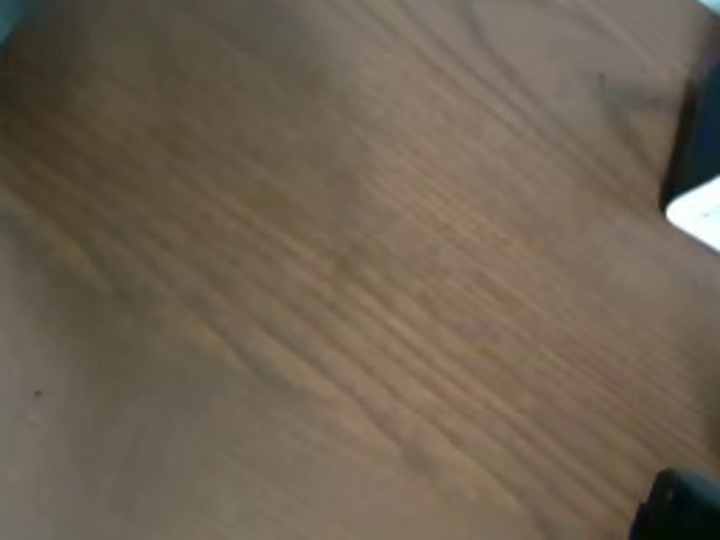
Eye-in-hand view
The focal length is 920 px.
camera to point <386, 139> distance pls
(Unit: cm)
Somewhere near 47.9cm.
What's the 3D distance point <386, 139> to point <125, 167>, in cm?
About 14.1cm apart.
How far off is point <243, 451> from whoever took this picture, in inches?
The depth is 16.4in.
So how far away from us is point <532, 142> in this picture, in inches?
Somewhere near 20.7in.
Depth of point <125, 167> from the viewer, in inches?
Somewhere near 16.0in.
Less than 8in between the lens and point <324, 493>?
nope
